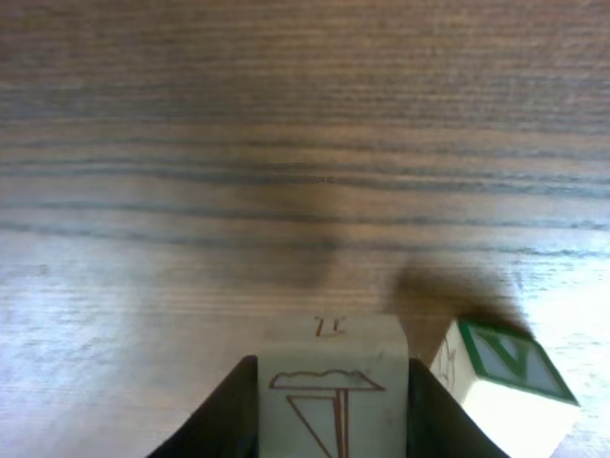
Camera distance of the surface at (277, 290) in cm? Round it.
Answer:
~14 cm
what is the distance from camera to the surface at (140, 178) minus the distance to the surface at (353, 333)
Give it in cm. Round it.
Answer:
~4 cm
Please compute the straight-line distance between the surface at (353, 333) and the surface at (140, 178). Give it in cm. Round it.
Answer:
~8 cm
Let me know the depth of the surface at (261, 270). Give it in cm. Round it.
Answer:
~14 cm
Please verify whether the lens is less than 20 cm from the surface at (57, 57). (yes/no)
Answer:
yes
